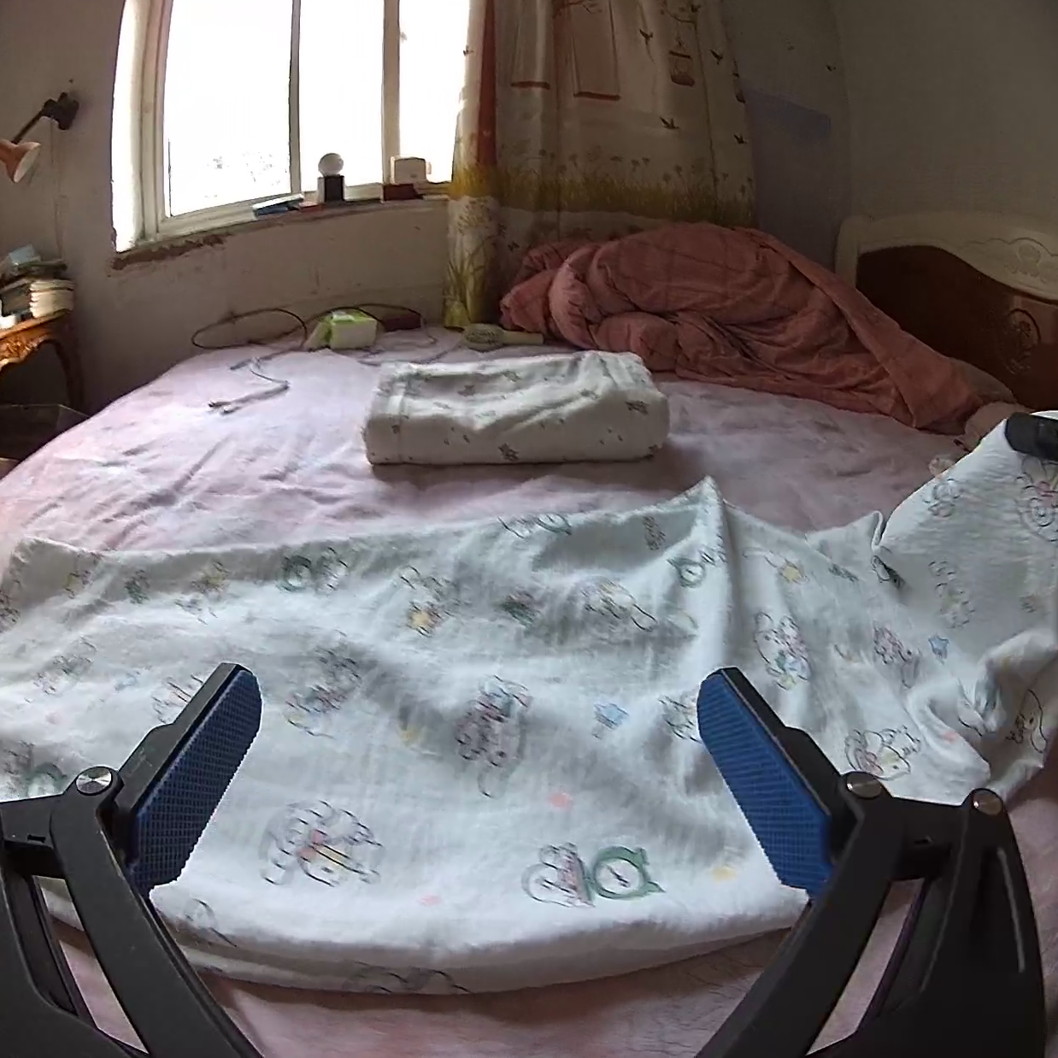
**Question:** What distance separates the pink patterned cloth at (712, 303) from the camera? Give it in inches.
**Answer:** 35.2 inches

**Question:** What distance separates the white garment at (560, 408) from the camera? Give it in inches.
**Answer:** 20.1 inches

**Question:** What distance separates the pink bed sheet at (161, 469) from the camera? Give it in inches.
**Answer:** 20.7 inches

**Question:** The length of the white garment at (560, 408) is what? Give it in inches.
**Answer:** 11.9 inches

